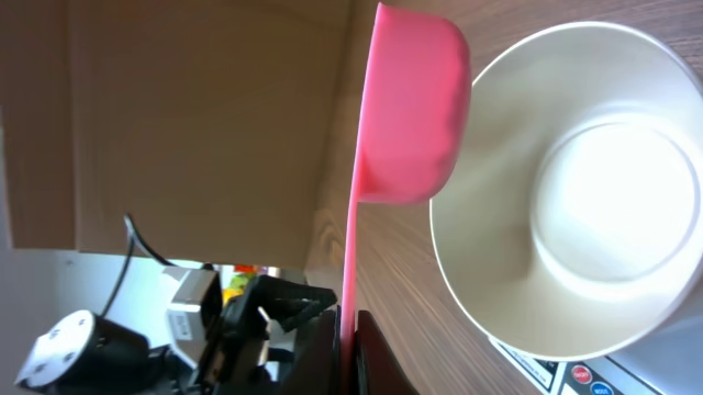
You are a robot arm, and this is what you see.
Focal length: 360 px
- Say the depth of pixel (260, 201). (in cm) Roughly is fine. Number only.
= 97
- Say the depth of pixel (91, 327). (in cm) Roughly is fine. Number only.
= 27
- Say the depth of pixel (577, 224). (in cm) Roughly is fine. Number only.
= 22
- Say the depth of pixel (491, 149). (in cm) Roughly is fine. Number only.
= 26
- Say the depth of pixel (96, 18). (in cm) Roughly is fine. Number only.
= 74
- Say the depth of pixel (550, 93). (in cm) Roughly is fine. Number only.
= 22
